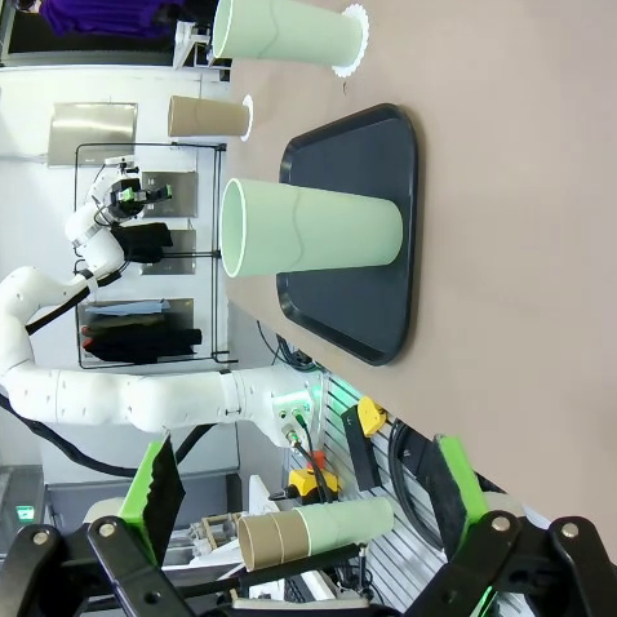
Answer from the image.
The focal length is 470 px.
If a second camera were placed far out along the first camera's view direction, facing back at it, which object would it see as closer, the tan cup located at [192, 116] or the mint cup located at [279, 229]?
The tan cup.
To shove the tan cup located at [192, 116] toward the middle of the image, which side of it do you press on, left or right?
Left.
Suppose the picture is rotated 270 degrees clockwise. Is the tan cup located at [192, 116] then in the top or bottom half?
Bottom.
